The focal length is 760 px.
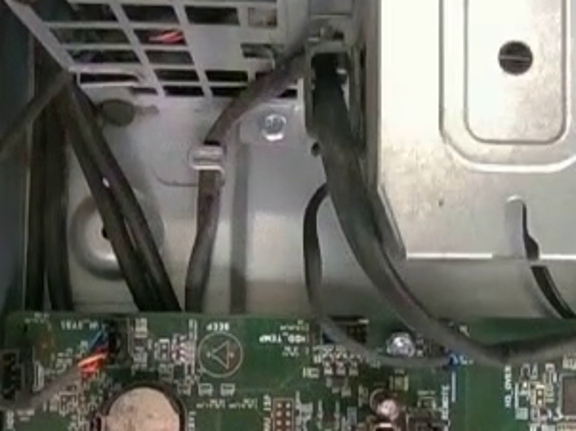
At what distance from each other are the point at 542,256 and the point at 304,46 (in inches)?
3.13

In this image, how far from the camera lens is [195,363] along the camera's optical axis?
20.9 cm

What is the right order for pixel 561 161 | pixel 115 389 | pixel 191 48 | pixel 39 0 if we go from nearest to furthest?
pixel 561 161
pixel 39 0
pixel 191 48
pixel 115 389

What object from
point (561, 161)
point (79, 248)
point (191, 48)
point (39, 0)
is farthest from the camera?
point (79, 248)

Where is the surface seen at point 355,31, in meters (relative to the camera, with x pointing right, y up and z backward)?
(0.014, 0.036, -0.155)

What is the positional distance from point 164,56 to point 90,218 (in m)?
0.062

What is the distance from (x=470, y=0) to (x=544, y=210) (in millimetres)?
39

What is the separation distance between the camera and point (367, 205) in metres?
0.144

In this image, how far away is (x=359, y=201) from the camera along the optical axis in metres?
0.144

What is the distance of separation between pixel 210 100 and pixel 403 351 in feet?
0.301

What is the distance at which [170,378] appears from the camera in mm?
209

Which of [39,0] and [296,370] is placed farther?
[296,370]

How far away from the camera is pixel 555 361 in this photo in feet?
0.687

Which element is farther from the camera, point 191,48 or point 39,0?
point 191,48

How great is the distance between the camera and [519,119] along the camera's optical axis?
134 millimetres

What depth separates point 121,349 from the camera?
0.208 m

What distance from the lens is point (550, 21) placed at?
13.7 cm

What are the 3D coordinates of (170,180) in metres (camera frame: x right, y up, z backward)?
(-0.036, 0.010, -0.235)

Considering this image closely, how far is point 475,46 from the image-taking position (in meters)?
0.136

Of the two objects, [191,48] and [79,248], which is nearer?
[191,48]

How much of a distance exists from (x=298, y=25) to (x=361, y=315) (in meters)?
0.087

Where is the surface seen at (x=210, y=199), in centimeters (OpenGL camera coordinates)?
(-2.3, 0.4, -23.0)

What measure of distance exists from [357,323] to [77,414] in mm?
82
